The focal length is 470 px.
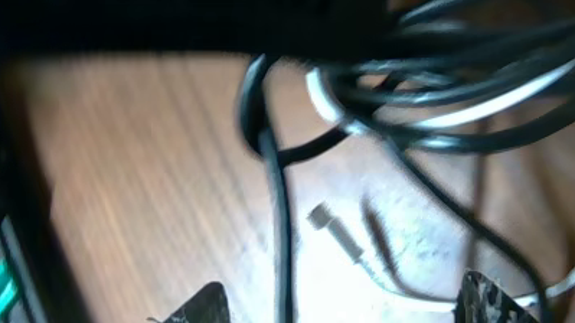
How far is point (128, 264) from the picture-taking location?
0.244 metres

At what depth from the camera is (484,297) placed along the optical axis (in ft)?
0.257

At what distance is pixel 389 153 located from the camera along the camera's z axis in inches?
6.74

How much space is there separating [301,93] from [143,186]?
0.100 metres

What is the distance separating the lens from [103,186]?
0.853ft

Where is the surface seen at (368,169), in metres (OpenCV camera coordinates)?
(0.031, 0.003, 0.176)

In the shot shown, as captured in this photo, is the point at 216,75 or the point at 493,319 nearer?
the point at 493,319

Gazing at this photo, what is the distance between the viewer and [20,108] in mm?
311

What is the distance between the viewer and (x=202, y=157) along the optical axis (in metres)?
0.222

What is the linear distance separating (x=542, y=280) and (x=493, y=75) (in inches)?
3.05

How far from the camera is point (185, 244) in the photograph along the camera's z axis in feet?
0.735

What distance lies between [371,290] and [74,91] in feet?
0.684

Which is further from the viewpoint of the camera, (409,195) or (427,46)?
(409,195)

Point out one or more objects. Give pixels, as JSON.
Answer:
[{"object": "black strand", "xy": [284, 242]}]

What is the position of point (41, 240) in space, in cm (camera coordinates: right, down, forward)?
(-13.7, 4.4, 27.6)

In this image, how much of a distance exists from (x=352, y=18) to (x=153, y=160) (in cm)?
17.4

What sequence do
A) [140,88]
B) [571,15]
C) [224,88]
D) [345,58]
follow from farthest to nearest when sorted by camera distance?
[140,88]
[224,88]
[571,15]
[345,58]

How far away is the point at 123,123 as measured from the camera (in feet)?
0.837
